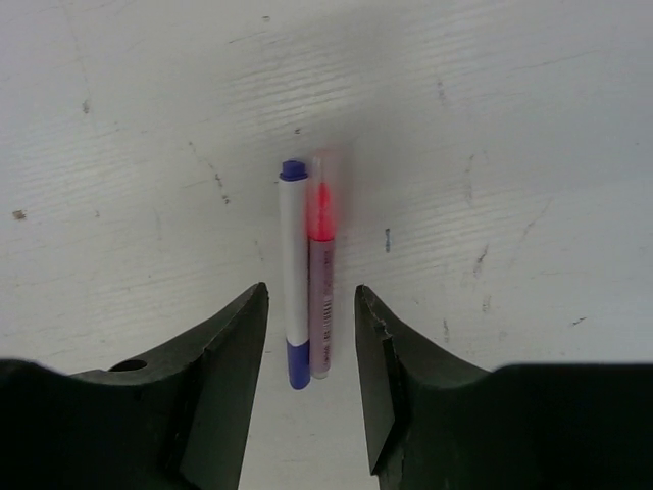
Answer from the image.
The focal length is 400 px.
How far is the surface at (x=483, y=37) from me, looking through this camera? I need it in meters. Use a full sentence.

The surface at (x=483, y=37) sits 0.152 meters from the camera.

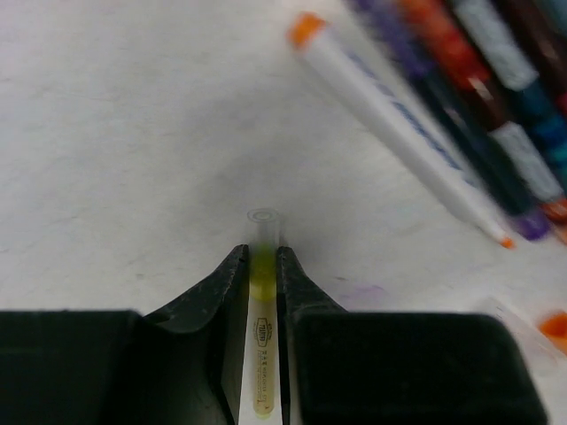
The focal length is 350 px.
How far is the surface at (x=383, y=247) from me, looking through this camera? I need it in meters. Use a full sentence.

The surface at (x=383, y=247) sits 0.144 meters from the camera.

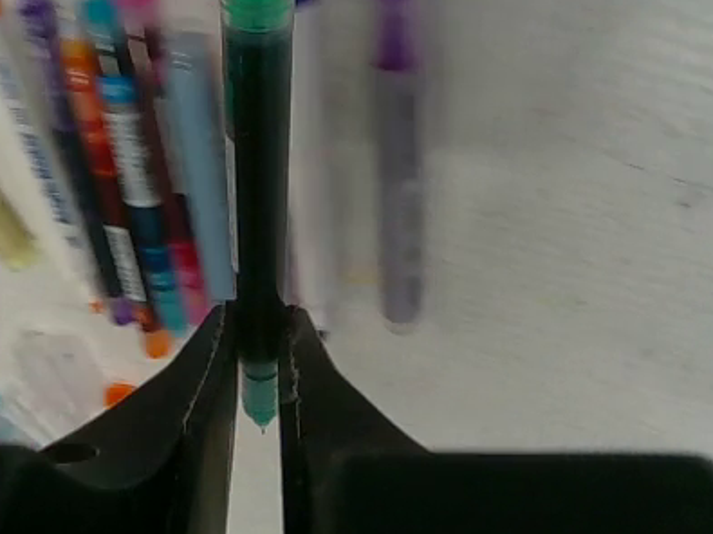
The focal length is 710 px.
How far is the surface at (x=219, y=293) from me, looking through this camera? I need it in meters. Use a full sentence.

The surface at (x=219, y=293) sits 0.214 meters from the camera.

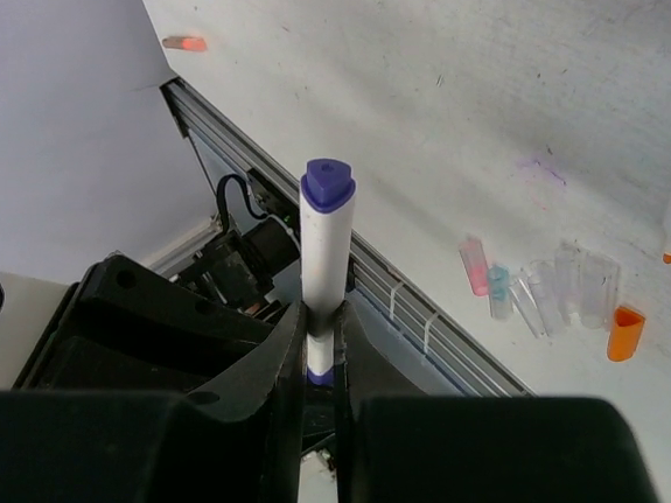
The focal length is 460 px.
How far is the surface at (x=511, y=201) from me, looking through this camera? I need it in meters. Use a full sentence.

The surface at (x=511, y=201) sits 0.241 meters from the camera.

